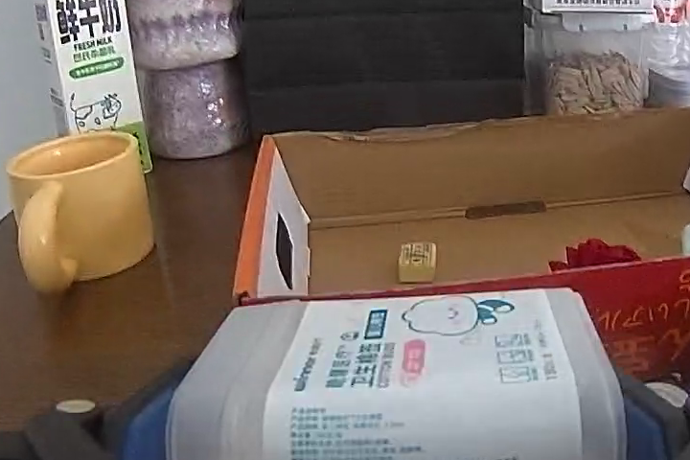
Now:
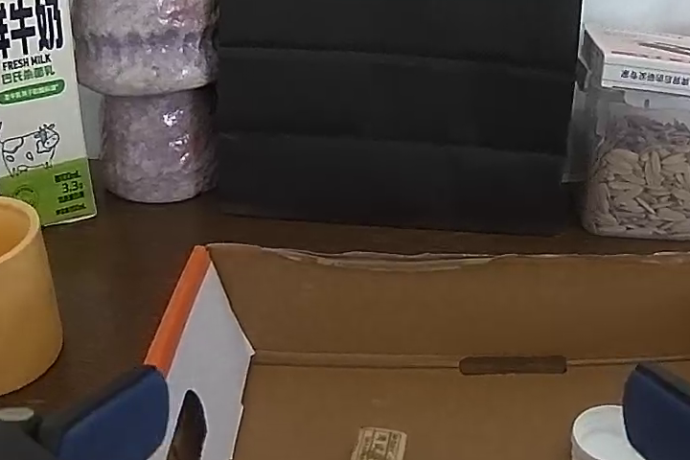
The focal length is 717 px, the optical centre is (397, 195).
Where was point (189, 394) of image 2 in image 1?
[279, 217]
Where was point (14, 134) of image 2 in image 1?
[84, 103]
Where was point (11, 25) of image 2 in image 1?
[80, 14]
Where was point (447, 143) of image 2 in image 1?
[430, 78]
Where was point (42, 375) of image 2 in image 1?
[141, 260]
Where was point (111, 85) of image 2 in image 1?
[161, 60]
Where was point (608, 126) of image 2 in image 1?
[554, 53]
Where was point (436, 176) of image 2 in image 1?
[425, 106]
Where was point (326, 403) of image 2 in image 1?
[370, 243]
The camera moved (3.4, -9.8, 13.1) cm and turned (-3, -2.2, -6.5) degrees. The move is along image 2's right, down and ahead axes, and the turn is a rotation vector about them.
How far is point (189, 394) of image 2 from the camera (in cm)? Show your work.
Match in image 1: (279, 217)
Lens distortion: too large to triangulate
Depth: about 27.6 cm
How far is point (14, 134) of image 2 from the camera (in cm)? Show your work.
Match in image 1: (84, 103)
Lens distortion: too large to triangulate
Depth: about 46.0 cm
